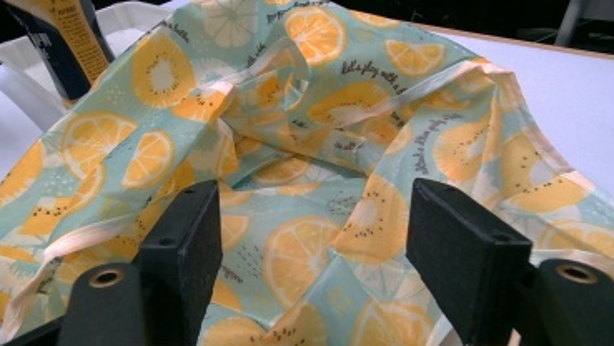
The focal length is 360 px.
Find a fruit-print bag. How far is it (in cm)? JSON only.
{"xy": [331, 147], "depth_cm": 22.4}
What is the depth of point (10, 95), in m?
0.435
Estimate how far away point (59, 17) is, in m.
0.268
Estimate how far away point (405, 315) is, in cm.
14.8
